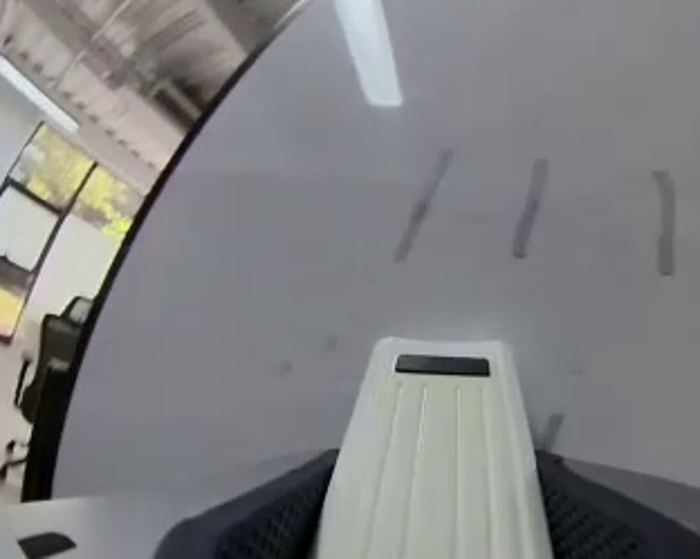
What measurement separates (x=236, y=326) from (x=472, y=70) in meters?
0.237

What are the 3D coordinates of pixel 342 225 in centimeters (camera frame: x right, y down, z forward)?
(-0.5, -3.2, 20.1)

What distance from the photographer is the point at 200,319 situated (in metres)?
0.222

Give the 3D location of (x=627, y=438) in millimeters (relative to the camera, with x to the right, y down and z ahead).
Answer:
(105, 65, 97)

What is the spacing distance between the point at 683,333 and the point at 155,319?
316 mm

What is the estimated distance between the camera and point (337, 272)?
0.618 feet

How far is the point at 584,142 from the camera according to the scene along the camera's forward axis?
0.500 feet

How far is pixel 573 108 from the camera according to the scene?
0.164 metres

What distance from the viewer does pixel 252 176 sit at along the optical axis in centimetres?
26.0

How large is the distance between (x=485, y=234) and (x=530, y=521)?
0.420ft

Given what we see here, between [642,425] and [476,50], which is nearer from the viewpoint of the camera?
[642,425]

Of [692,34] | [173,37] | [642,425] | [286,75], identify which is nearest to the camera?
[642,425]

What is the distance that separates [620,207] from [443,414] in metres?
0.135

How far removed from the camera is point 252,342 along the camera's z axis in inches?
7.68

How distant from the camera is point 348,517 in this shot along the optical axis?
78 millimetres

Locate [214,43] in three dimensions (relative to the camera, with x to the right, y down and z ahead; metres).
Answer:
(-1.008, -1.583, 2.076)

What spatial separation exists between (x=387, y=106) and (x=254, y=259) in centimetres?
14.1

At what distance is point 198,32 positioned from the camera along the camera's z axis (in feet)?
6.618

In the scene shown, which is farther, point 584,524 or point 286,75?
point 286,75

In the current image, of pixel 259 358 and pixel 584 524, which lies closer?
pixel 584 524

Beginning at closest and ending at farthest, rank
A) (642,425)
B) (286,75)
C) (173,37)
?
(642,425) < (286,75) < (173,37)

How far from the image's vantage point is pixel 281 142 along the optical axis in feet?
0.864

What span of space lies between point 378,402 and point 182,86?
3.283 m
